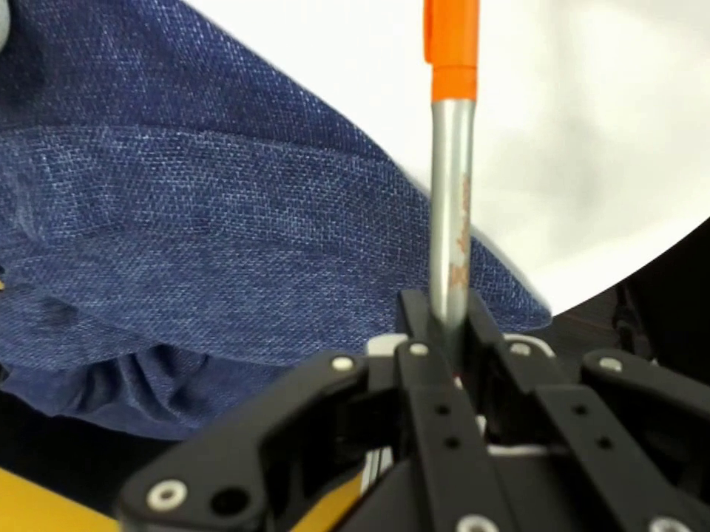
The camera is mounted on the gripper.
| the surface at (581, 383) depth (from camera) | 12 centimetres. |
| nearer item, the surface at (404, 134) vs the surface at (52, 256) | The surface at (404, 134). |
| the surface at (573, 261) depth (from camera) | 34 centimetres. |
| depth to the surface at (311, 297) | 38 centimetres. |
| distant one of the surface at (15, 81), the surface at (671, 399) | The surface at (15, 81). |
